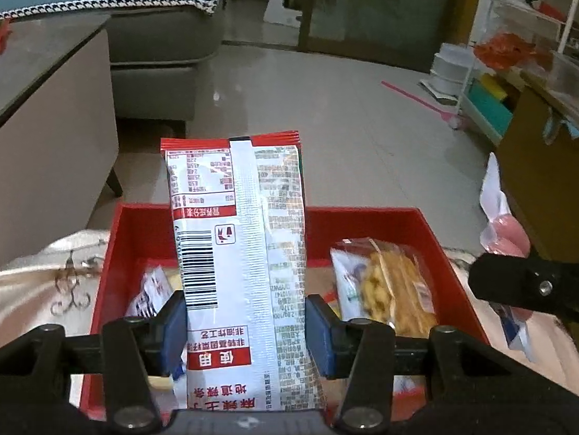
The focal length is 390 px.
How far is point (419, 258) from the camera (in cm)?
32.9
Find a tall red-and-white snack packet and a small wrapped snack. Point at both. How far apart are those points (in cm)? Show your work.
Tall red-and-white snack packet: pixel (239, 245), depth ≈ 14.8 cm
Small wrapped snack: pixel (153, 293), depth ≈ 27.8 cm
Gap in the image plane ≈ 8.2 cm
Depth gap = 27.8 − 14.8 = 13.0 cm
Distance = √(gap in the image plane² + depth gap²) = √(8.2² + 13.0²) = 15.4 cm
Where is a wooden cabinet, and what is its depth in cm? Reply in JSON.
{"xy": [558, 183], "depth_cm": 58.3}
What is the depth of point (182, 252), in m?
0.145
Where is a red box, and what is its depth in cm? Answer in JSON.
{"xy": [432, 263], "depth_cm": 31.8}
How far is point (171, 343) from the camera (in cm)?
11.0
